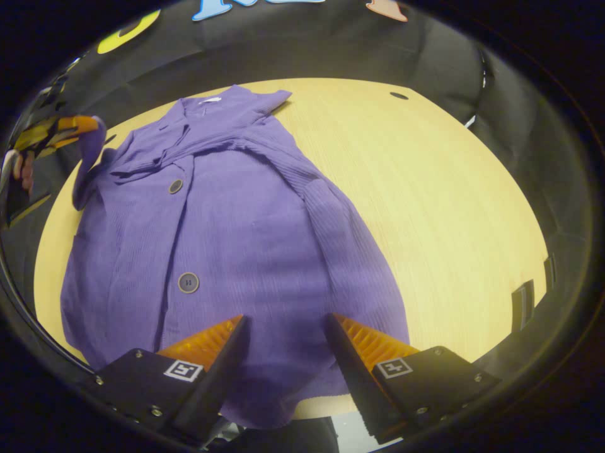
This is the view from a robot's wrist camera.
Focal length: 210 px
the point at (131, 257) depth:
14.1 centimeters
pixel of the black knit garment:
black knit garment not found
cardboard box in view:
no
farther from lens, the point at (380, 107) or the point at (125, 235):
the point at (380, 107)
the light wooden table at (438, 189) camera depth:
21.2 centimeters
